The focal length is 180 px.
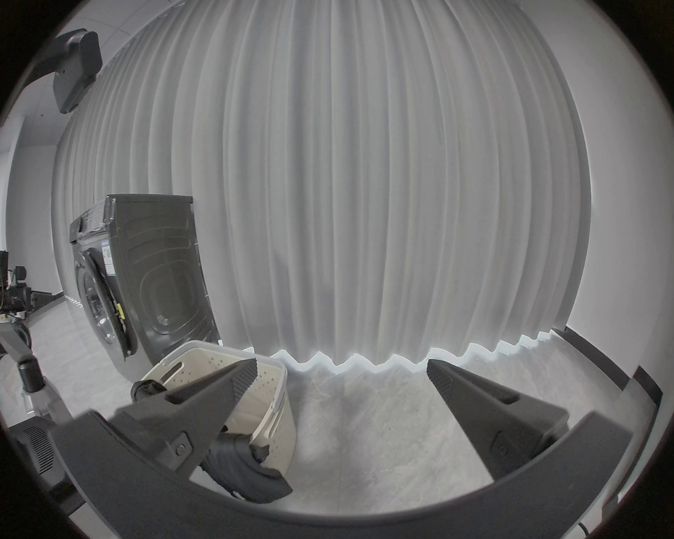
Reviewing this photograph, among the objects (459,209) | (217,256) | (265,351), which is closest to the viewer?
(459,209)

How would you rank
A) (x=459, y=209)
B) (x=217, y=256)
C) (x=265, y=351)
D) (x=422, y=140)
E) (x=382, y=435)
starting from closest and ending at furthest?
(x=382, y=435)
(x=422, y=140)
(x=459, y=209)
(x=217, y=256)
(x=265, y=351)

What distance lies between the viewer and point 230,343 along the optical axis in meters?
0.867

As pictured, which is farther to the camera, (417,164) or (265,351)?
(265,351)

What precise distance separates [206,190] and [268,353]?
85.1 cm

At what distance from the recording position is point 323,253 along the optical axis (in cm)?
72.7

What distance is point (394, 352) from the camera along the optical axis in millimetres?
845

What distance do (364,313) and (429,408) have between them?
0.493 m

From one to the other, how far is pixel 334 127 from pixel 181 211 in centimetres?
68.4

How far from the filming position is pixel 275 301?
825 mm

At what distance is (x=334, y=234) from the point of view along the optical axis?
650 mm

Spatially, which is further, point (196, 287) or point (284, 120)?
point (196, 287)

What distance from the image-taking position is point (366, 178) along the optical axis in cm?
64.1

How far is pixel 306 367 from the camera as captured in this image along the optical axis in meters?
0.849

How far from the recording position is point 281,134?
0.565 meters

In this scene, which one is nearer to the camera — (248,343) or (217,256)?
(217,256)

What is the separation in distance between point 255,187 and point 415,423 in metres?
1.112

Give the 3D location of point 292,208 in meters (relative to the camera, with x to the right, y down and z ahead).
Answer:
(-0.163, -0.220, 0.638)

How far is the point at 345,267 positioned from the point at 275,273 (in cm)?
31.1

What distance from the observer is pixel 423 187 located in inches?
24.27

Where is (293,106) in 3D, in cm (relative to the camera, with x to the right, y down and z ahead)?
(-16.0, -59.9, 52.6)

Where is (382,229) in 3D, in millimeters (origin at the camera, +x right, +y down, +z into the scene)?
(170, -151, 669)

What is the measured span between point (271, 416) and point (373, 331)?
0.580m
